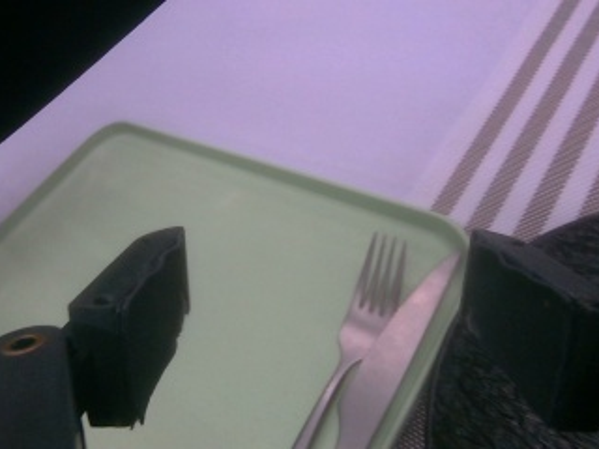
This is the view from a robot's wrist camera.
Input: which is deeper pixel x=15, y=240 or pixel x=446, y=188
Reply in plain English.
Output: For pixel x=15, y=240 versus pixel x=446, y=188, the deeper object is pixel x=15, y=240.
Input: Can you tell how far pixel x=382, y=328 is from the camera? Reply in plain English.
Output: The depth of pixel x=382, y=328 is 20.1 cm.
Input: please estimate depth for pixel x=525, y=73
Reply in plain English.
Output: Pixel x=525, y=73 lies at roughly 27.4 cm from the camera.
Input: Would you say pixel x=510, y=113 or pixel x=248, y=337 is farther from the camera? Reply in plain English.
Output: Depth comparison of pixel x=510, y=113 and pixel x=248, y=337: the farther is pixel x=510, y=113.
